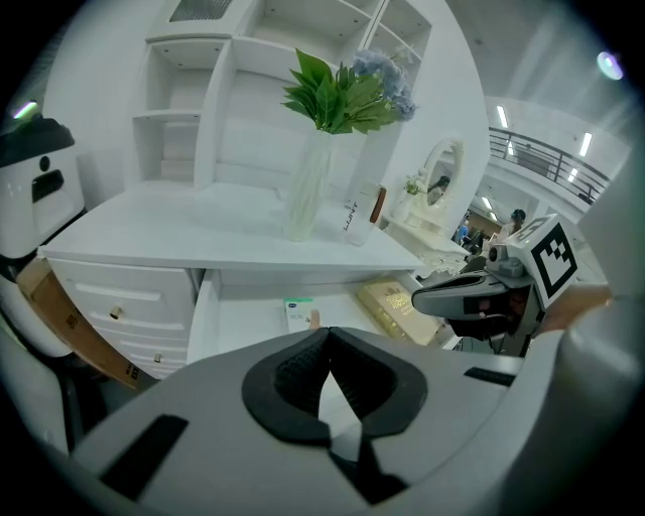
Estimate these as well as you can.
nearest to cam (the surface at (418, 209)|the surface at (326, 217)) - the surface at (326, 217)
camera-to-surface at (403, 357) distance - 58 mm
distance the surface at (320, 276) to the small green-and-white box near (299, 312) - 127 mm
